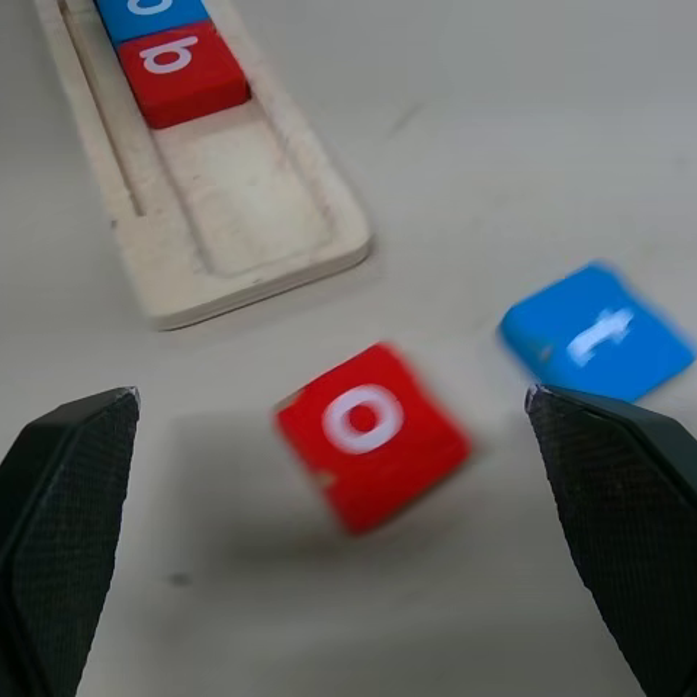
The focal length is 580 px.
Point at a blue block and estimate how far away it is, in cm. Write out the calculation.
Position in the image: (584, 334)
Endpoints: (540, 292), (646, 391)
Span in pixels = √((646 - 540)² + (391 - 292)²) = 145 px
Actual span ≈ 2.9 cm
Distance = focal length × actual span / span in pixels = 580 × 2.9 / 145 = 11.6 cm
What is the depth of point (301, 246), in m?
0.144
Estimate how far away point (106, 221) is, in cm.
15.4
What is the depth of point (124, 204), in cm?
15.1
